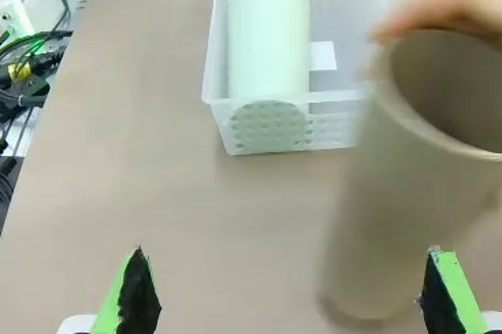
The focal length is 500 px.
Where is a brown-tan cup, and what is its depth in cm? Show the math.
Pixel: (460, 115)
Endpoints: (351, 159), (492, 200)
Size in pixels = √((492 − 351)² + (200 − 159)²) = 147 px
Actual size ≈ 6.5 cm
Distance from the camera = focal length × actual size / size in pixels = 500 × 6.5 / 147 = 22.1 cm
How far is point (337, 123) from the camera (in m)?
0.406
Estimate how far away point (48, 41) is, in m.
0.842
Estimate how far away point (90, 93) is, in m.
0.510
